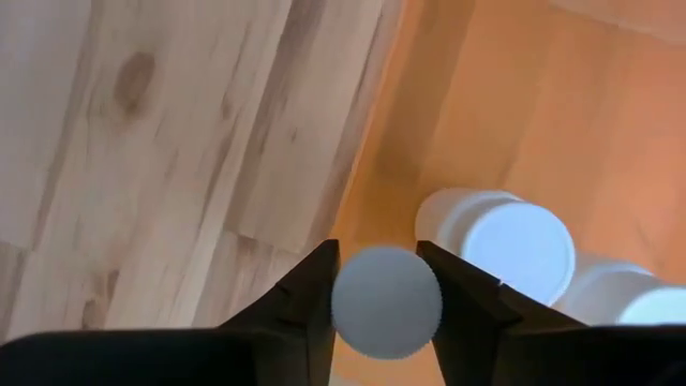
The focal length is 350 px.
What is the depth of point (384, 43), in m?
0.173
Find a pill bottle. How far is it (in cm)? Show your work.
Position in the image: (386, 301)
Edge pixels: (386, 247), (386, 359)
Span in the image = 359 - 247 = 112 px
True span ≈ 2.5 cm
Depth = focal length · true span / span in the image = 350 · 2.5 / 112 = 7.8 cm
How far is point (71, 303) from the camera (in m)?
0.180
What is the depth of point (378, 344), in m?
0.078
